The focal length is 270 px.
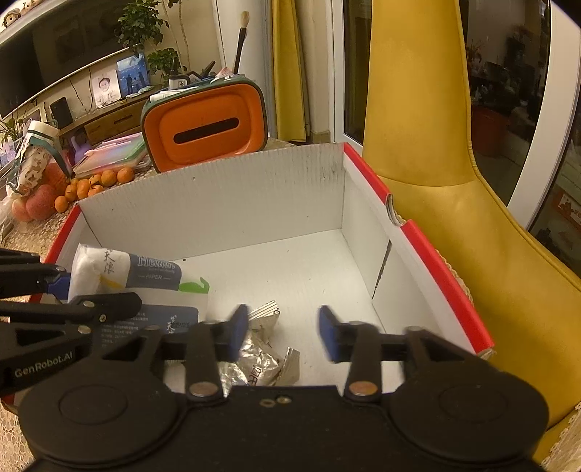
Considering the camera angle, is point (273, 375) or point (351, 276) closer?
point (273, 375)

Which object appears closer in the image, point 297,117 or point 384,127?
point 384,127

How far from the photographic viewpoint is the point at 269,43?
1.099m

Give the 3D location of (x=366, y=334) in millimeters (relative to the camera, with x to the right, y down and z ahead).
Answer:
(28, 29, 86)

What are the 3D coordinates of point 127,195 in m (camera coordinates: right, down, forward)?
(-0.147, -0.049, 0.220)

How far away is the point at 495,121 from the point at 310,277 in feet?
6.958

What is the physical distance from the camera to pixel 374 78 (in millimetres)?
314

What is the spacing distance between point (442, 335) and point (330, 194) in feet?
0.588

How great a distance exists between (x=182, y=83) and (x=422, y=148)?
380 mm

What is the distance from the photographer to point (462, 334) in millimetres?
106

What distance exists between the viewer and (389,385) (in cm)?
17.1

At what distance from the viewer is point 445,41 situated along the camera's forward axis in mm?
214

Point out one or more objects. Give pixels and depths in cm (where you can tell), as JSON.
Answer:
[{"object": "tissue pack", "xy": [124, 271]}, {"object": "silver foil packet", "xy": [261, 358], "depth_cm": 15.9}, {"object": "cardboard box", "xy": [254, 203], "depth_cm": 25.8}]

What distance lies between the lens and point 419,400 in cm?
4.9

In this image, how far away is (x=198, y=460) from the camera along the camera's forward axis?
0.036 m

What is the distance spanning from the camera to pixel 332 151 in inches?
9.10

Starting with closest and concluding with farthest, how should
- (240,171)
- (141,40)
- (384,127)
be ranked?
(240,171) → (384,127) → (141,40)

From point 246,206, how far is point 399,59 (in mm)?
271
